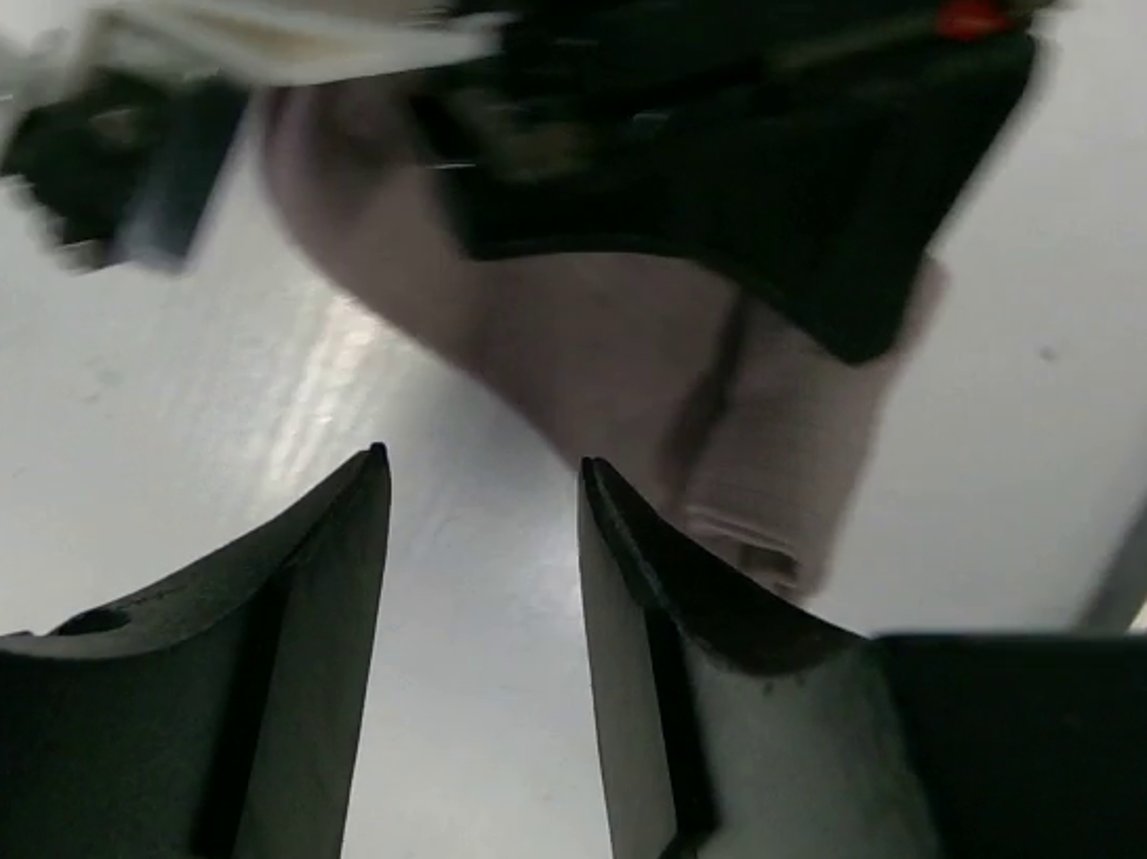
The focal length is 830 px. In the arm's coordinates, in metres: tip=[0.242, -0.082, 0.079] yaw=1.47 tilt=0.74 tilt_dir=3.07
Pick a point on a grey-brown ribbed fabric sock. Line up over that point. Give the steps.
Grey-brown ribbed fabric sock: pixel (640, 361)
Spot straight below the gripper: (500, 406)
Offset right in the image ≈ 0.037 m
Offset up in the image ≈ 0.013 m
Image right, in the arm's axes = (cos(yaw), sin(yaw)) = (cos(1.47), sin(1.47)) = (0.101, 0.995)
Image up, in the arm's axes = (-sin(yaw), cos(yaw)) = (-0.995, 0.101)
Move = offset right × image right + offset up × image up = 0.037 × (0.101, 0.995) + 0.013 × (-0.995, 0.101) = (-0.009, 0.038) m
Goal = tip + move = (0.242, -0.082) + (-0.009, 0.038) = (0.233, -0.044) m
Distance to move = √((-0.009)² + 0.038²) = 0.039 m
Lined up before the move (within 0.02 m)? 0.039 ≥ 0.02, so no
